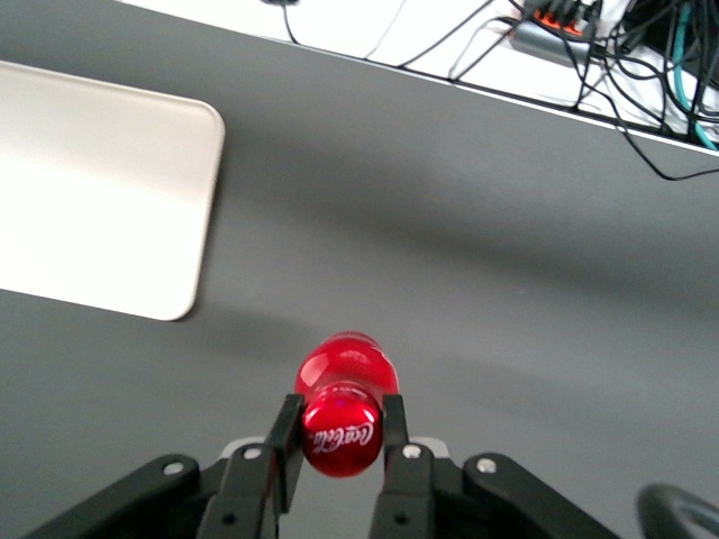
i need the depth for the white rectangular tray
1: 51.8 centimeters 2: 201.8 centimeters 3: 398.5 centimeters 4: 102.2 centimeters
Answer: 1
